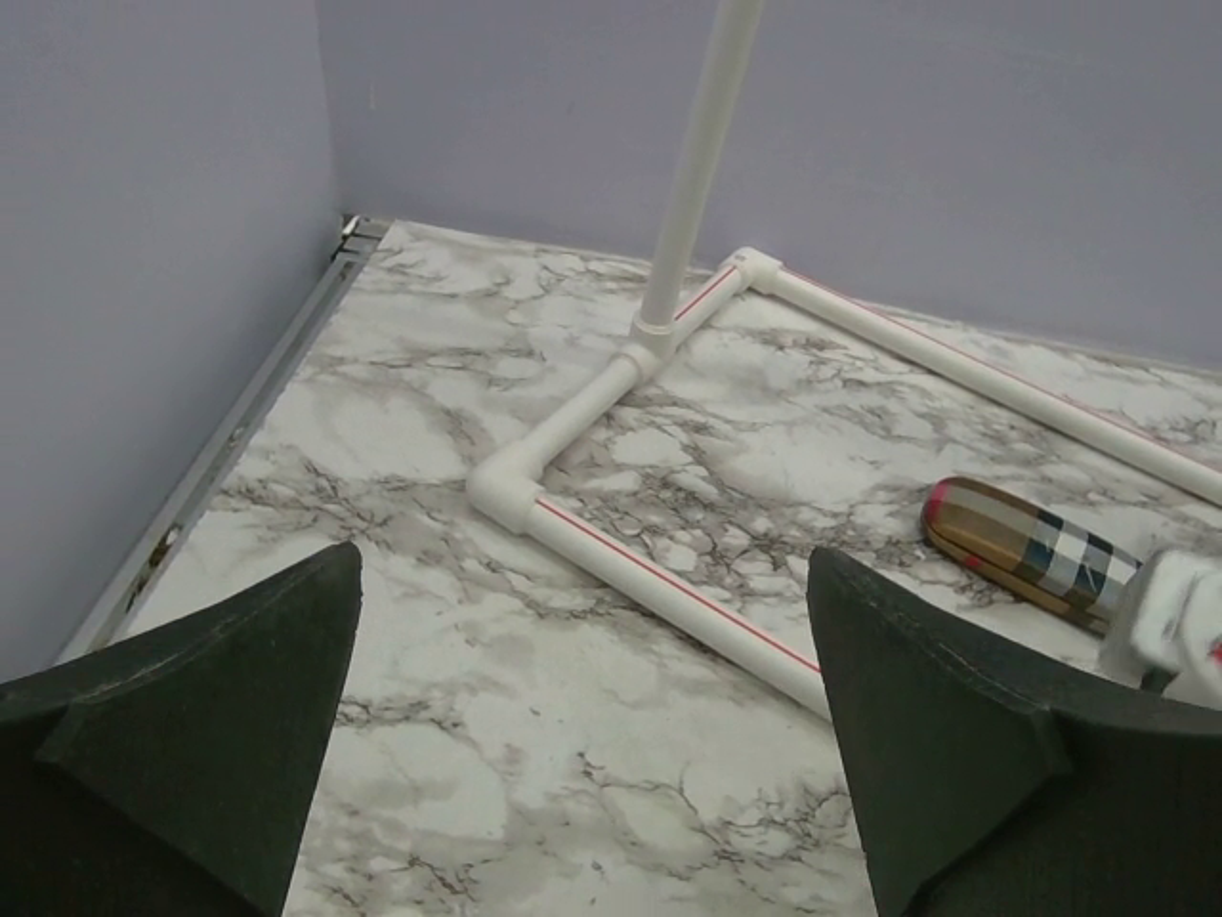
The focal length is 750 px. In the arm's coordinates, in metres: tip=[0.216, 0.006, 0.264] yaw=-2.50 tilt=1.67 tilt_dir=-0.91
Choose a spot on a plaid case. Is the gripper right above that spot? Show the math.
Plaid case: pixel (1020, 545)
Where the gripper would land: below the image
Error right in the image: about 0.307 m
Error up in the image: about 0.220 m
Image right, in the arm's axes = (cos(yaw), sin(yaw)) = (cos(-2.50), sin(-2.50)) = (-0.801, -0.598)
Image up, in the arm's axes = (-sin(yaw), cos(yaw)) = (0.598, -0.801)
Move = error right * image right + error up * image up = 0.307 * (-0.801, -0.598) + 0.220 * (0.598, -0.801) = (-0.114, -0.360) m
Goal = tip + move = (0.216, 0.006) + (-0.114, -0.360) = (0.102, -0.354) m
Length of the move = sqrt((-0.114)^2 + (-0.360)^2) = 0.378 m
Lined up (within 0.02 m)? 0.378 >= 0.02, so no
